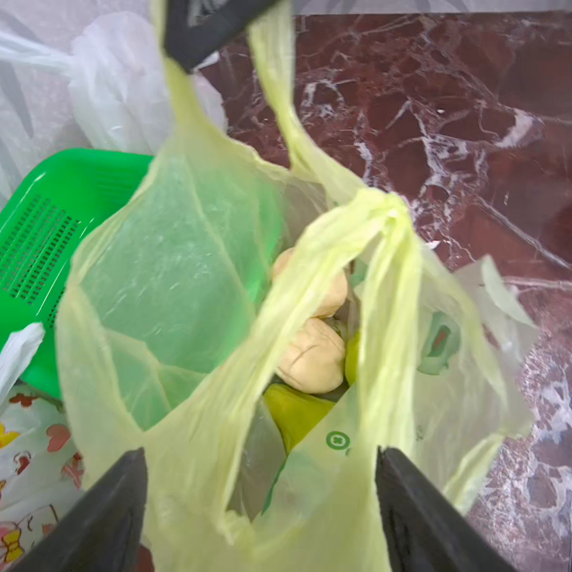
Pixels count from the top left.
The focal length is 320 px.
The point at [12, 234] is 8.4 cm above the countertop.
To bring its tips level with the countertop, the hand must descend 25.3 cm.
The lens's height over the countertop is 35.8 cm.
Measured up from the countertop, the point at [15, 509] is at 8.6 cm.
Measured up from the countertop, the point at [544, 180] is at 0.0 cm.
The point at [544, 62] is 0.0 cm above the countertop.
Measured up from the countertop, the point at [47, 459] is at 7.3 cm.
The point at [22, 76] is 14.0 cm above the countertop.
